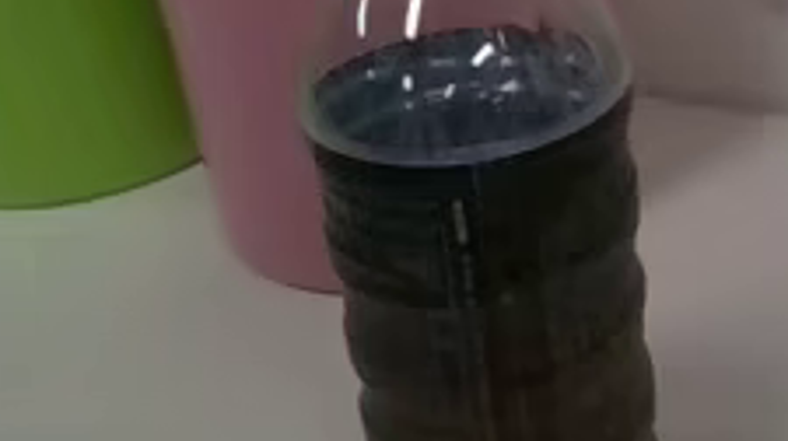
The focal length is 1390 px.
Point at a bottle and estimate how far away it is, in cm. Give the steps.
Location: (467, 124)
Endpoints: (324, 199), (631, 174)
Apparent size = sqrt((631 - 324)**2 + (199 - 174)**2) = 308 px
Actual size ~ 6.3 cm
Distance = focal length * actual size / apparent size = 1390 * 6.3 / 308 = 28.4 cm
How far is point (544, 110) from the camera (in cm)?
26.3
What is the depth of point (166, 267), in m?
0.484
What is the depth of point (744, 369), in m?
0.391
